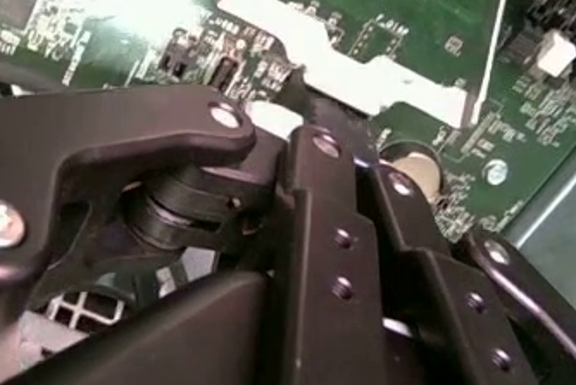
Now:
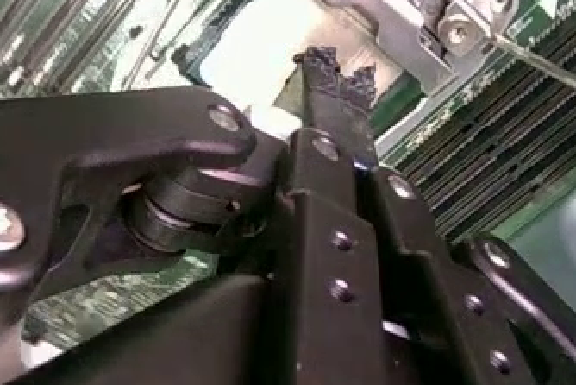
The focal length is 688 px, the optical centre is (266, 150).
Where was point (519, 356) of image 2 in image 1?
on the gripper
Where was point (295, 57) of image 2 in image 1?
out of view
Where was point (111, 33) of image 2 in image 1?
out of view
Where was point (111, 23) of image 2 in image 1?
out of view
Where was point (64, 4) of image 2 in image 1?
out of view
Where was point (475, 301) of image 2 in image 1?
on the gripper
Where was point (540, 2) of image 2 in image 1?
out of view
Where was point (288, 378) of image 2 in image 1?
on the gripper
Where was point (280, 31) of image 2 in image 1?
out of view
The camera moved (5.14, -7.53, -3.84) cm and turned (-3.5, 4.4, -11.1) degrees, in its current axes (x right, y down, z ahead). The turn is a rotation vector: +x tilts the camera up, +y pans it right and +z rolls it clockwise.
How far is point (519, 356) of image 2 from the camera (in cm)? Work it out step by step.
In image 1: it moves with the camera, so can't triangulate
Depth by eye ≈ 8.8 cm
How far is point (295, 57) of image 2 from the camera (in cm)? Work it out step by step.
In image 1: out of view, so can't triangulate
Depth by eye ≈ 17.4 cm
